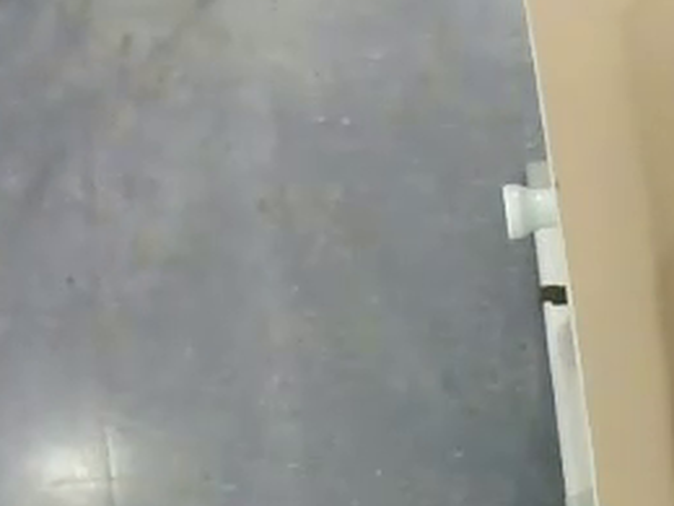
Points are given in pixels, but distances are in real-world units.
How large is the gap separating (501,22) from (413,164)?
250 millimetres

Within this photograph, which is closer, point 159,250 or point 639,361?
point 639,361

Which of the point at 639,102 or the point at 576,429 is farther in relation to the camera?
the point at 576,429

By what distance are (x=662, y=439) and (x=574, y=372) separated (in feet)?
2.693

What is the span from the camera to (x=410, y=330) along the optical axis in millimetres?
1298

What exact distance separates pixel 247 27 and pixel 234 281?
381mm

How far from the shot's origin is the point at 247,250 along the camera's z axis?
53.02 inches

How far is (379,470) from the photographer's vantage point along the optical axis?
50.38 inches

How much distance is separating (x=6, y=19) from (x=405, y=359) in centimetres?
85.5

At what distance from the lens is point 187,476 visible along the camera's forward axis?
1.319m

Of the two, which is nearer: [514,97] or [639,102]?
[639,102]

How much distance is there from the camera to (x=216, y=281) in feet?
4.422

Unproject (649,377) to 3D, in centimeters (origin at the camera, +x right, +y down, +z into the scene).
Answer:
(14.1, 5.5, 40.6)

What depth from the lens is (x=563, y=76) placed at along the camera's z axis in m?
0.429

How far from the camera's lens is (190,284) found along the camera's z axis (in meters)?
1.353

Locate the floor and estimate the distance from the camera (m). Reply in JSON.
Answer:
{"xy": [198, 291], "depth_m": 1.350}

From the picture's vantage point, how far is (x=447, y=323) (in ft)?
4.239

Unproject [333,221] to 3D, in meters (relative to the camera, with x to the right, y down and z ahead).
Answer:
(-0.006, -0.044, 1.334)
